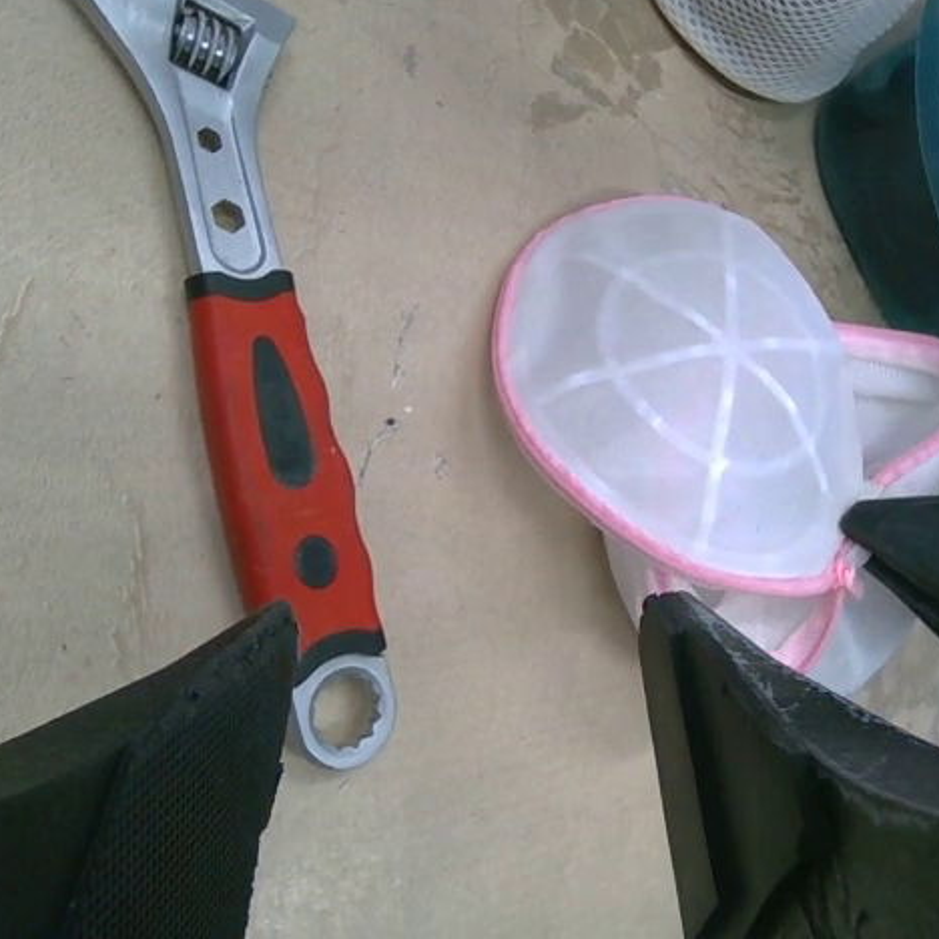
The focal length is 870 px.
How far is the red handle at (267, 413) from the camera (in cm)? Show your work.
Real size ≈ 10.2 cm
Endpoints: (236, 277), (324, 660)
Size in the image = √((324 - 236)² + (660 - 277)²) = 393 px
Distance = focal length × real size / size in the image = 870 × 10.2 / 393 = 22.6 cm
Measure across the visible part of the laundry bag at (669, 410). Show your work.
Real size ≈ 15.8 cm
Endpoints: (495, 348), (905, 495)
Size in the image = √((905 - 495)² + (495 - 348)²) = 436 px
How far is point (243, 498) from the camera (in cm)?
21.7
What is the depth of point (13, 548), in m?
0.195
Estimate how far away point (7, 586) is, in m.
0.193
